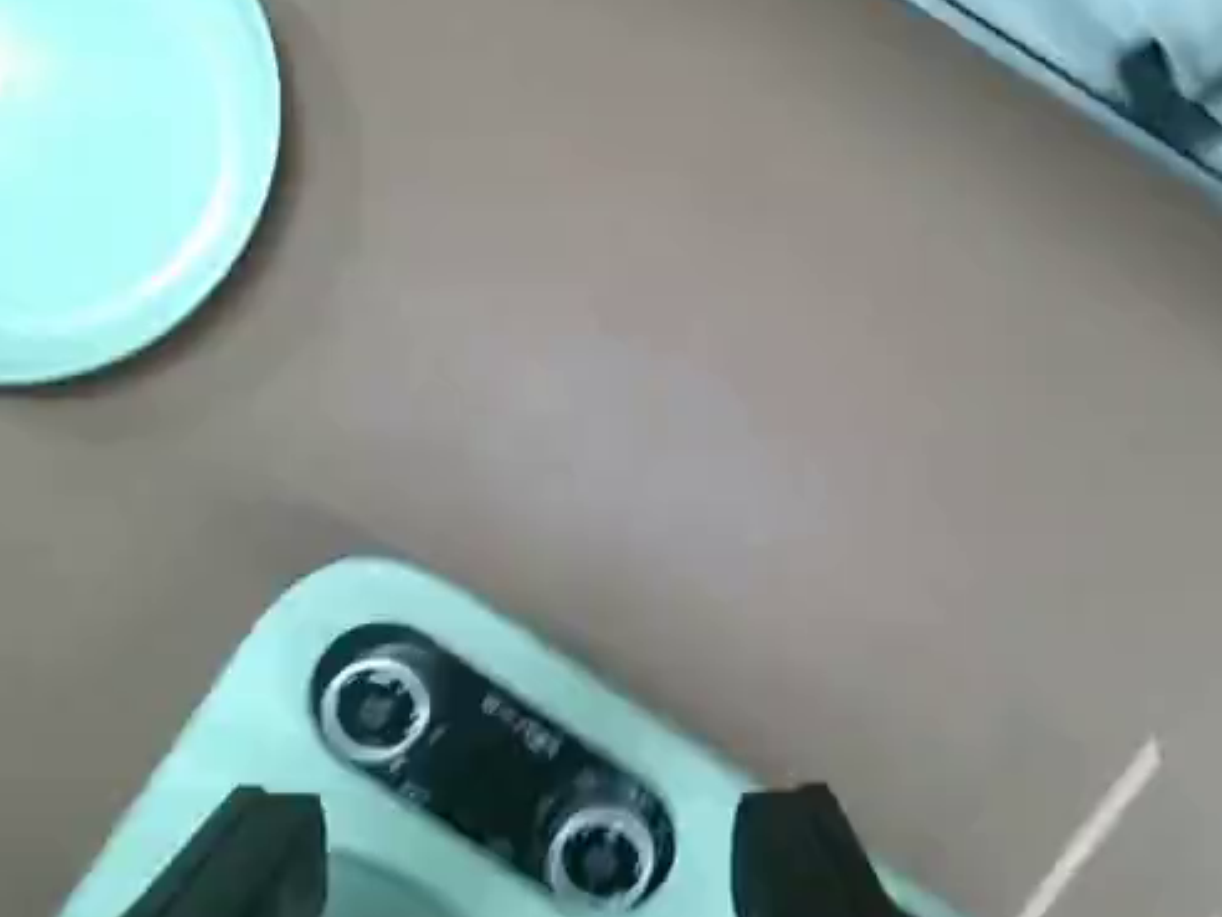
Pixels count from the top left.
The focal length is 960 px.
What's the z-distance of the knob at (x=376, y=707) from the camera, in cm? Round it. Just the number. 30
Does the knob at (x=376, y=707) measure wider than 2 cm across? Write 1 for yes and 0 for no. 1
